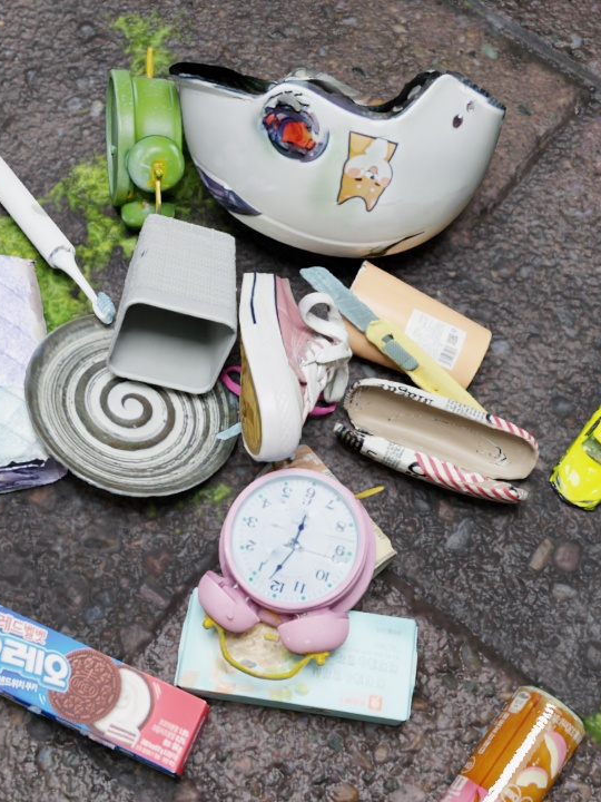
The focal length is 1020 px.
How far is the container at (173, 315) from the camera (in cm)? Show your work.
Endpoints: (201, 226), (159, 386)
Physical span ≈ 13.6 cm
Span in pixels = sqrt((201 - 159)^2 + (386 - 226)^2) = 165 px
Distance = focal length * physical span / span in pixels = 1020 * 13.6 / 165 = 84.1 cm
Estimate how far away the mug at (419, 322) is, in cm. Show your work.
Endpoints: (349, 284), (484, 360)
Physical span ≈ 12.9 cm
Span in pixels = sqrt((484 - 349)^2 + (360 - 284)^2) = 155 px
Distance = focal length * physical span / span in pixels = 1020 * 12.9 / 155 = 84.9 cm
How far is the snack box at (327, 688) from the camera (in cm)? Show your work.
Endpoints: (179, 639), (417, 674)
Physical span ≈ 18.1 cm
Span in pixels = sqrt((417 - 179)^2 + (674 - 639)^2) = 241 px
Distance = focal length * physical span / span in pixels = 1020 * 18.1 / 241 = 76.6 cm
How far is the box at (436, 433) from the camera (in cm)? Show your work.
Endpoints: (344, 407), (533, 469)
Physical span ≈ 16.2 cm
Span in pixels = sqrt((533 - 344)^2 + (469 - 407)^2) = 199 px
Distance = focal length * physical span / span in pixels = 1020 * 16.2 / 199 = 83.0 cm
